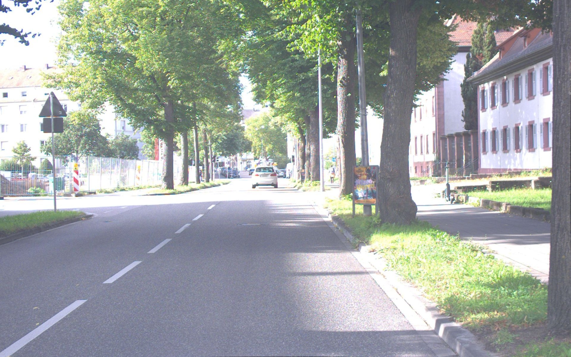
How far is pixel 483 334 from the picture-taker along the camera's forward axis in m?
8.18

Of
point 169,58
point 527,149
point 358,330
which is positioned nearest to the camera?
point 358,330

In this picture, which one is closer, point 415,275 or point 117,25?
point 415,275

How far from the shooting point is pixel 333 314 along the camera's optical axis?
10243 mm

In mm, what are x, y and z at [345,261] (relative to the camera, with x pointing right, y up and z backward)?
(929, -1304, -15358)

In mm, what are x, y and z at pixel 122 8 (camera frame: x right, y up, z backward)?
(-8341, 8532, -52743)

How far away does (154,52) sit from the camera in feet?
170

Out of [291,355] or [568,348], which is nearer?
[568,348]

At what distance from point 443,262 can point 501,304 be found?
13.6 feet

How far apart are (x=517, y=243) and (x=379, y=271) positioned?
3557mm

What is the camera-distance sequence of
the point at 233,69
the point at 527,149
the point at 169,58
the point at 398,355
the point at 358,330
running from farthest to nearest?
the point at 233,69, the point at 527,149, the point at 169,58, the point at 358,330, the point at 398,355

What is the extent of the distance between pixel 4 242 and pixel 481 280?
11.7 m

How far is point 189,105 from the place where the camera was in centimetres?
6033

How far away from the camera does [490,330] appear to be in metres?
8.29

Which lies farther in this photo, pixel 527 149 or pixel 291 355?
pixel 527 149

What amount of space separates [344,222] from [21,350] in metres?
16.1

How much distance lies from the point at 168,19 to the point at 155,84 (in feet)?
11.8

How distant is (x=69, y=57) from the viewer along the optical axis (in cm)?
5766

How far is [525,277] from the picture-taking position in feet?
37.1

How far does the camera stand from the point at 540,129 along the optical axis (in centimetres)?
5785

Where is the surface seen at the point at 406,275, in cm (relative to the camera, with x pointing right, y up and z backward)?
(151, -123, -1250)

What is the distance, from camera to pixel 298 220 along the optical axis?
83.0ft

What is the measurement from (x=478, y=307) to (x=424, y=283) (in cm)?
223
